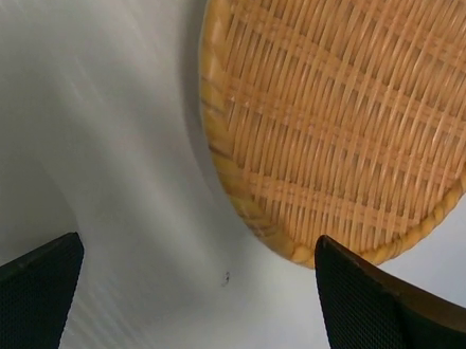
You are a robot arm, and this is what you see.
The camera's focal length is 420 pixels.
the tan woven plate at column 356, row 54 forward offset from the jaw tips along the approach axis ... 7.3cm.
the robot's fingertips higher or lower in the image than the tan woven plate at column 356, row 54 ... Lower.
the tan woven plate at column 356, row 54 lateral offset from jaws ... Right by 6.5cm.
